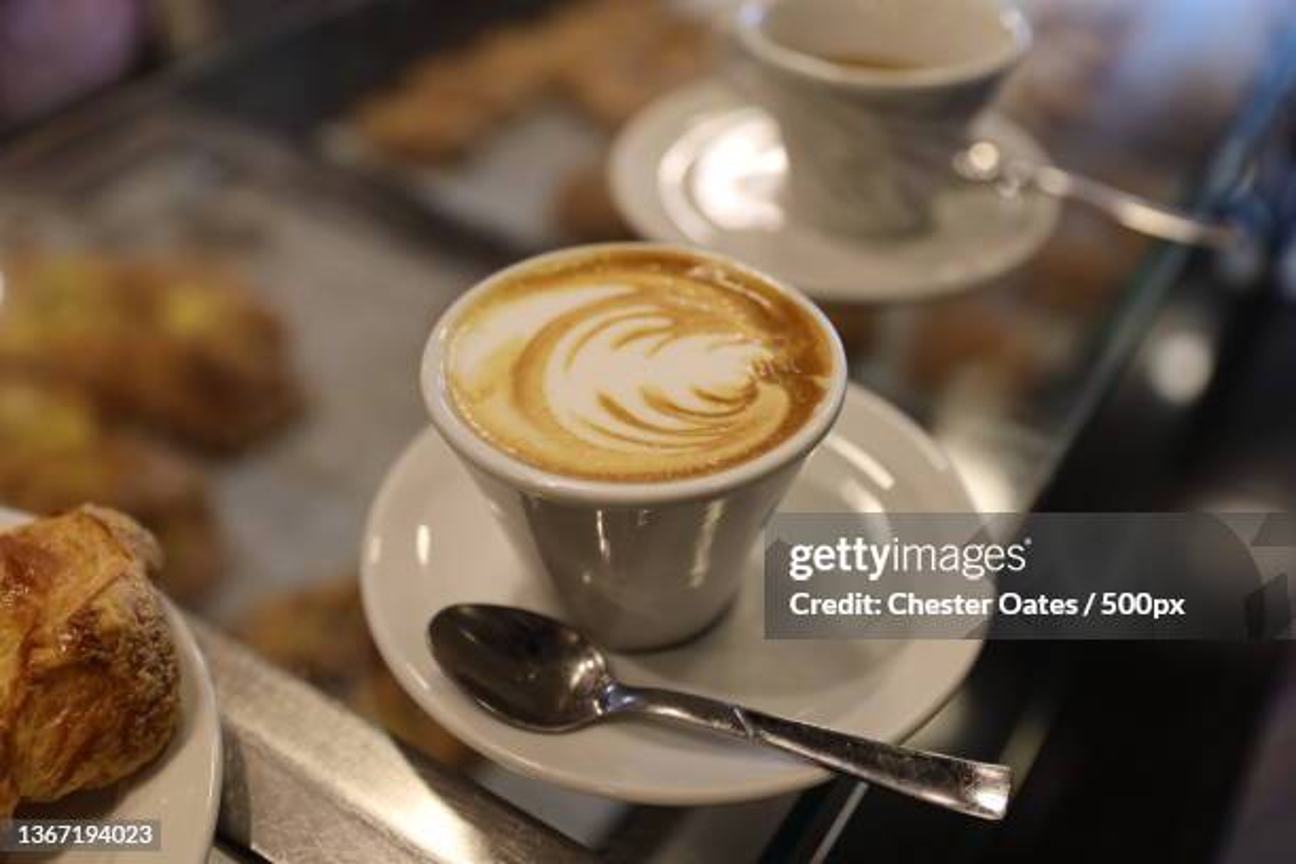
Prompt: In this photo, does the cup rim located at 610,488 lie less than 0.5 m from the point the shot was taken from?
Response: yes

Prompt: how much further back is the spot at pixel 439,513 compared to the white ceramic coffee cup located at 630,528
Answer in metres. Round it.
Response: 0.05 m

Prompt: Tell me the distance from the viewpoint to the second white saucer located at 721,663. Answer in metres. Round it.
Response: 0.40 m

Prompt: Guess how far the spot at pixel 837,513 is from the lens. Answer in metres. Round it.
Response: 0.43 m

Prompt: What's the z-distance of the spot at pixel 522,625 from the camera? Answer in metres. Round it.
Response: 0.39 m

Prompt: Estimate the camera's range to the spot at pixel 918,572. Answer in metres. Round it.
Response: 0.41 m

